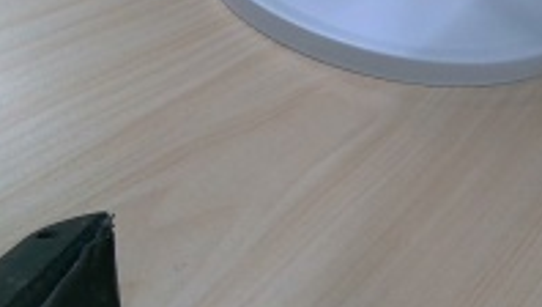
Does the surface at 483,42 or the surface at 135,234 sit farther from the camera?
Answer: the surface at 483,42
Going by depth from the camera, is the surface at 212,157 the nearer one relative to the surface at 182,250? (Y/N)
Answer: N
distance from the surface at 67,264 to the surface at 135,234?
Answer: 105 millimetres
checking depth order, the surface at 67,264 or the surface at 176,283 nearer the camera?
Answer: the surface at 67,264
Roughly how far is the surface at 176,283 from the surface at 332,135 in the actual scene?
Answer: 84 millimetres
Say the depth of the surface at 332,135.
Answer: 224 millimetres
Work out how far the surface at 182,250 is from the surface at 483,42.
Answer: 161 millimetres
